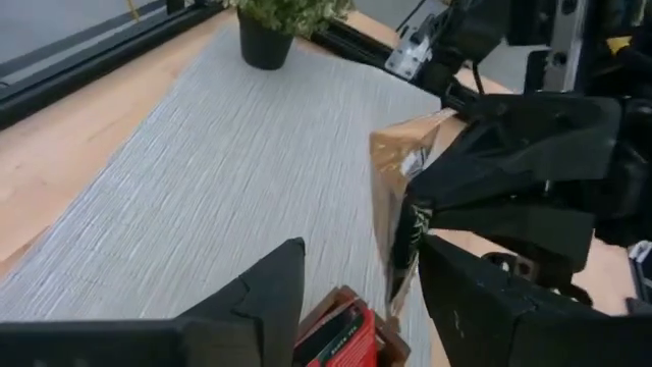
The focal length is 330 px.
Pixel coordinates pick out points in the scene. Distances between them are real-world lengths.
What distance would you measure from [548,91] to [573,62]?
0.045 feet

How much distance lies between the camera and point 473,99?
54.2cm

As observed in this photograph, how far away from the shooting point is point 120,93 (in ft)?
1.243

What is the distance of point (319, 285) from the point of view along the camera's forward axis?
0.312 metres

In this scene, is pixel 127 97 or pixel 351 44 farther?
pixel 351 44

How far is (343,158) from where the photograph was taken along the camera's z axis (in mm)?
416

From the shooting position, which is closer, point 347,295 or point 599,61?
point 599,61

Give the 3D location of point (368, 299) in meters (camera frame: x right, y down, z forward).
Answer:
(0.038, 0.108, 0.317)

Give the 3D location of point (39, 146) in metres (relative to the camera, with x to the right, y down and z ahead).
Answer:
(-0.279, -0.039, 0.314)

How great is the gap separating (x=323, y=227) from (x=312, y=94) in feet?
0.703

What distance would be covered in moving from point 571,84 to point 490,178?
0.213 ft

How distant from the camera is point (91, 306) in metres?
0.251

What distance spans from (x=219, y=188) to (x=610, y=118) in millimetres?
313

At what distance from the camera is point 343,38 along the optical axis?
556 millimetres

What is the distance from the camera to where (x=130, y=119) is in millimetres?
361

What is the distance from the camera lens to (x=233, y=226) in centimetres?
32.3

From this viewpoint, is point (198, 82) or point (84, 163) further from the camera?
point (198, 82)

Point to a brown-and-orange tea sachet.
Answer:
(392, 173)
